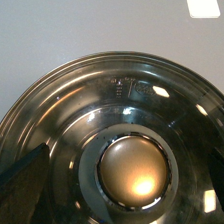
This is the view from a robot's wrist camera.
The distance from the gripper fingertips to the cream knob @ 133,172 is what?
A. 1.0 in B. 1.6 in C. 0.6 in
C
